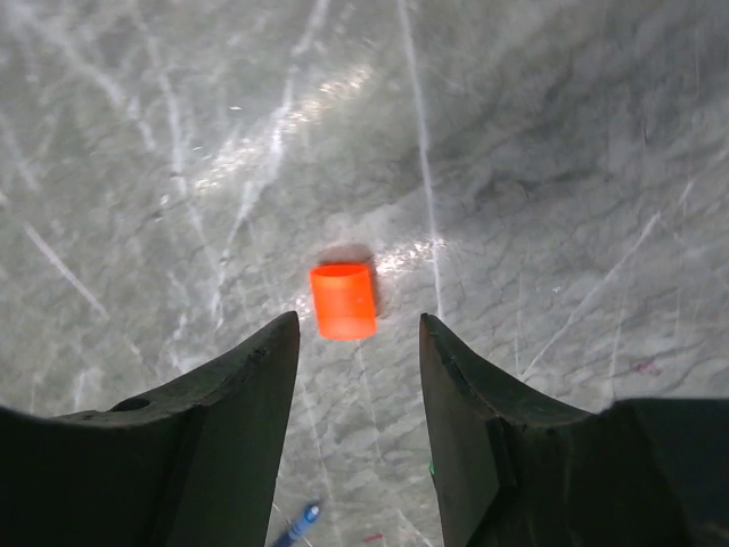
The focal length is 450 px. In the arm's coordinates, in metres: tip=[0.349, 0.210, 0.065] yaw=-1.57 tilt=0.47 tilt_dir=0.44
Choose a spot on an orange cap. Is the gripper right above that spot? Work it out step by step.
Orange cap: at (340, 285)
Where the gripper would land: (387, 263)
Gap right in the image ≈ -0.017 m
Gap up in the image ≈ -0.005 m
Image right, in the arm's axes = (cos(yaw), sin(yaw)) = (cos(-1.57), sin(-1.57)) = (0.001, -1.000)
Image up, in the arm's axes = (-sin(yaw), cos(yaw)) = (1.000, 0.001)
Move = gap right · image right + gap up · image up = -0.017 · (0.001, -1.000) + (-0.005) · (1.000, 0.001) = (-0.005, 0.017) m
Goal = tip + move = (0.349, 0.210) + (-0.005, 0.017) = (0.344, 0.227) m
Distance to move = √((-0.005)² + 0.017²) = 0.018 m
Lined up (within 0.02 m)? 0.018 < 0.02, so yes
